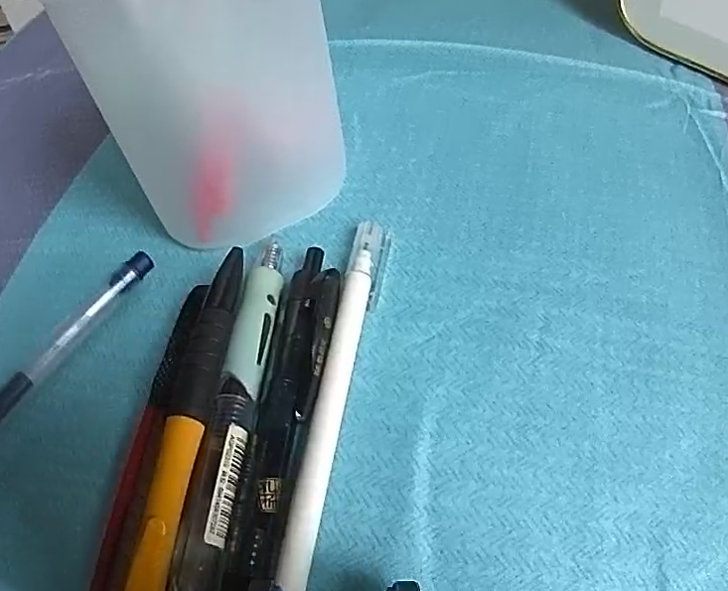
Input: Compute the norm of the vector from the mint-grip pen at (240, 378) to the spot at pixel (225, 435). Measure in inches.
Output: 0.6 in
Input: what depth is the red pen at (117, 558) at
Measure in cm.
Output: 12.7 cm
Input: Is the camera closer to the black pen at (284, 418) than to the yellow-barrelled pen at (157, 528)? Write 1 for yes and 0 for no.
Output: 0
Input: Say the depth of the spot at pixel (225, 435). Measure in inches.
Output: 5.5 in
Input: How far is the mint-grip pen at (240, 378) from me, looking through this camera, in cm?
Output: 15.1 cm
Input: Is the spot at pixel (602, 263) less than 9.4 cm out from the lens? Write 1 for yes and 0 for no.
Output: 0
